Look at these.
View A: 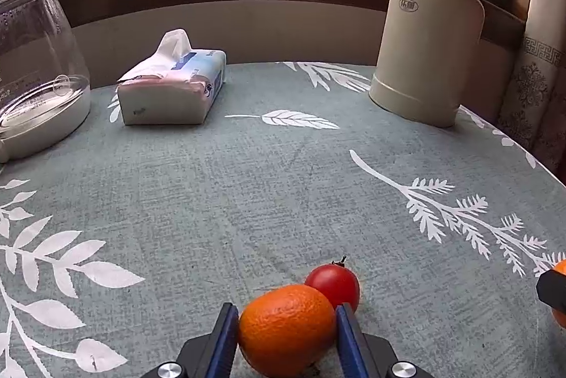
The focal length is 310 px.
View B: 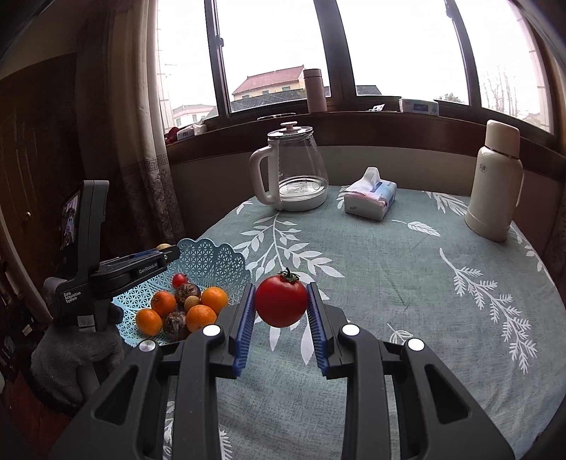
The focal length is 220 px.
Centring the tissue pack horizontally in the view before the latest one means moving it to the right.
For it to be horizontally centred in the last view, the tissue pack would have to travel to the left.
